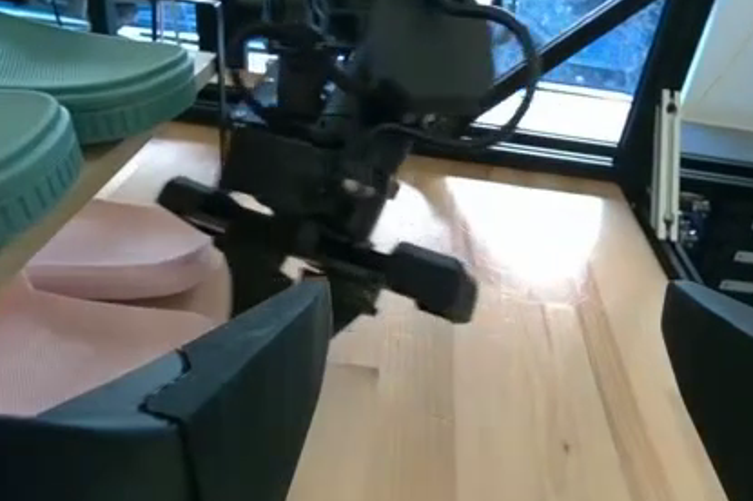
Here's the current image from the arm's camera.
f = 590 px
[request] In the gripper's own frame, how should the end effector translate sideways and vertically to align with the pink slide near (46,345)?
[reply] Go 23.8 centimetres to the left and 13.1 centimetres down.
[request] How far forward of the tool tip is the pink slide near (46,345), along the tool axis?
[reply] Close to 18.6 centimetres.
